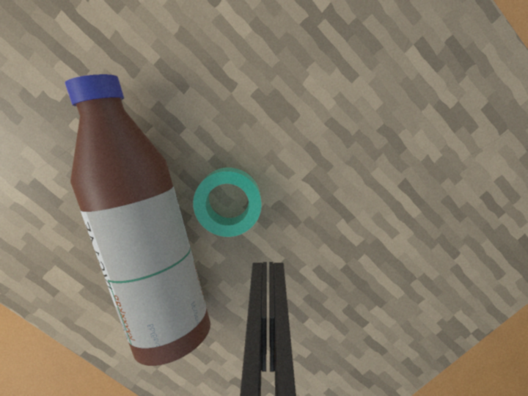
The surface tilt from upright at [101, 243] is 63°.
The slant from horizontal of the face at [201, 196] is 0°.
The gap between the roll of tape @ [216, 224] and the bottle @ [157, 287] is 1.0 cm.
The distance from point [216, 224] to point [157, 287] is 6.0 cm.
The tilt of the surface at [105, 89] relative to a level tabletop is 45°.
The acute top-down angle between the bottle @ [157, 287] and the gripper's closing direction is 79°.
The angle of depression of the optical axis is 76°.
